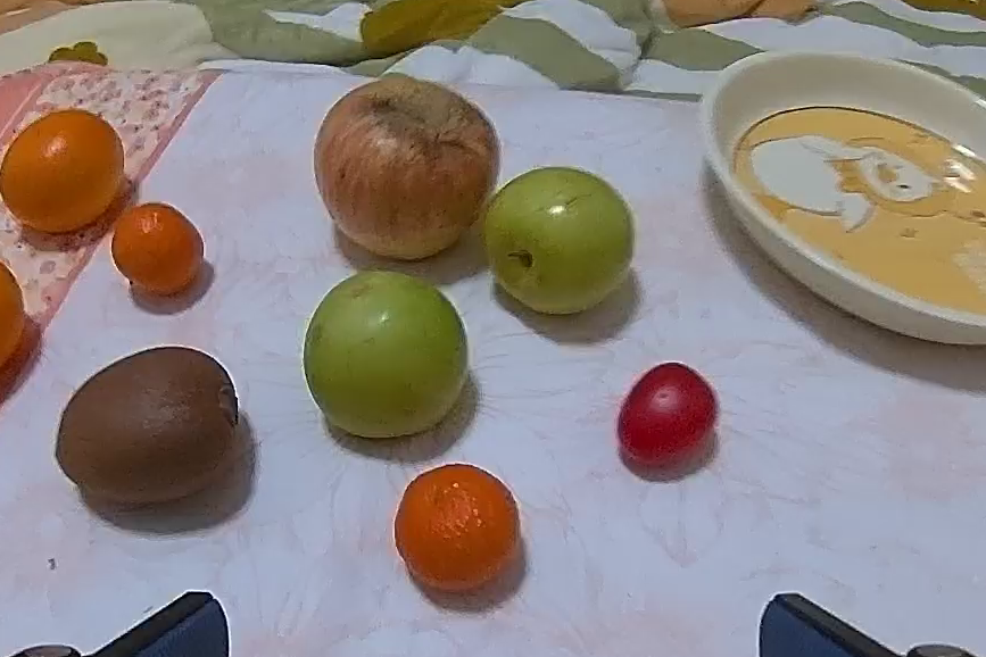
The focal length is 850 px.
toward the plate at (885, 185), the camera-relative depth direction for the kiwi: farther
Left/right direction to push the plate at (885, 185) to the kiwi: left.
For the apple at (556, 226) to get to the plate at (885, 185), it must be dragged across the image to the right.
